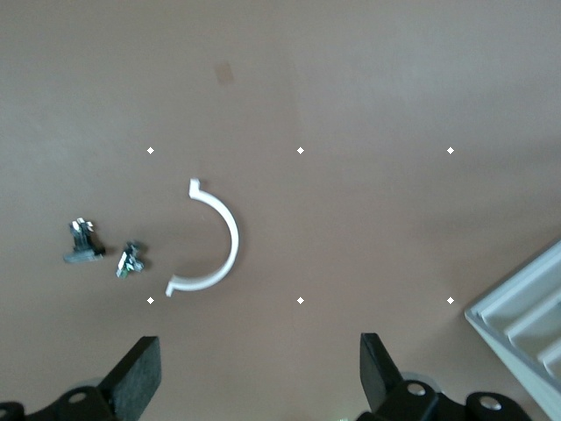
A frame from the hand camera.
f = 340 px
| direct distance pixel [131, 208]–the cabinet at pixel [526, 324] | 63 cm |
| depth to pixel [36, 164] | 53 cm |
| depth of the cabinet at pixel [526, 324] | 50 cm |
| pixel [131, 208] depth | 54 cm |
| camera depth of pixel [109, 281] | 57 cm |
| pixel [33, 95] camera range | 51 cm |
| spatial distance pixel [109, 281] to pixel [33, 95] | 31 cm |
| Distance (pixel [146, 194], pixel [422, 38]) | 48 cm |
